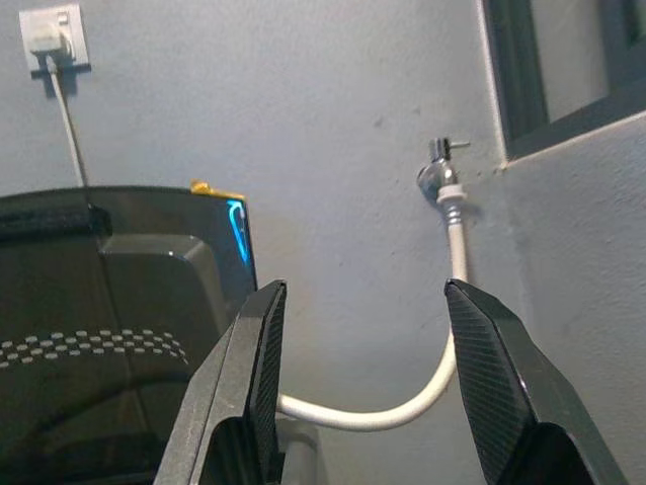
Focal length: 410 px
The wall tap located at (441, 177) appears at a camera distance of 0.533 m.
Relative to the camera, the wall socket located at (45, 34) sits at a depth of 0.557 m.
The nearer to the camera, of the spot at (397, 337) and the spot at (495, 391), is the spot at (495, 391).
